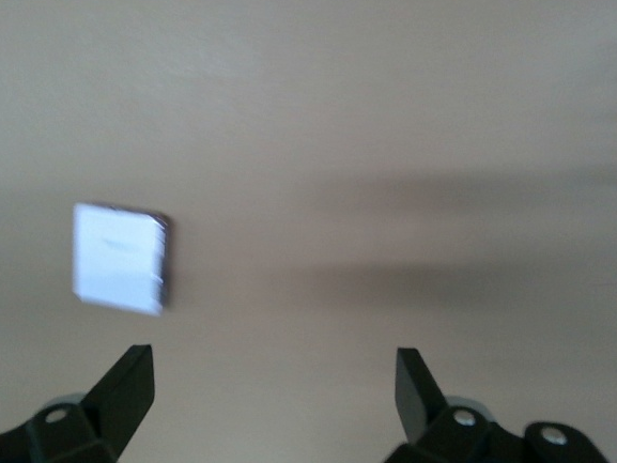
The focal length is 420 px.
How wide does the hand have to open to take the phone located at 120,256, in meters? 0.084
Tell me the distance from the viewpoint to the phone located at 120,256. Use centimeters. 34.8
